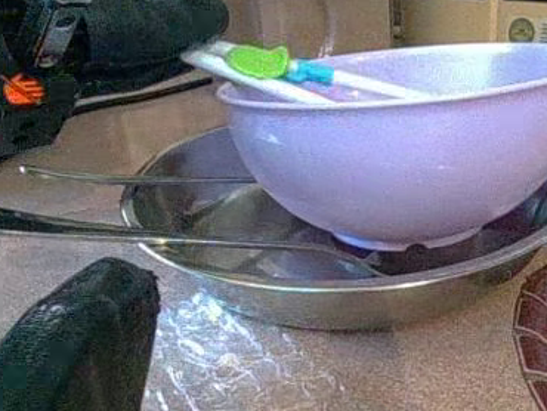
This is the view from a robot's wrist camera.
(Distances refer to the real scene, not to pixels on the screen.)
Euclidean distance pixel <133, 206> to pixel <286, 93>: 0.078 m
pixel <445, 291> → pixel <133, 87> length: 0.141 m
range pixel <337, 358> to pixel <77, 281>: 0.122 m
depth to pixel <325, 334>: 0.202 m
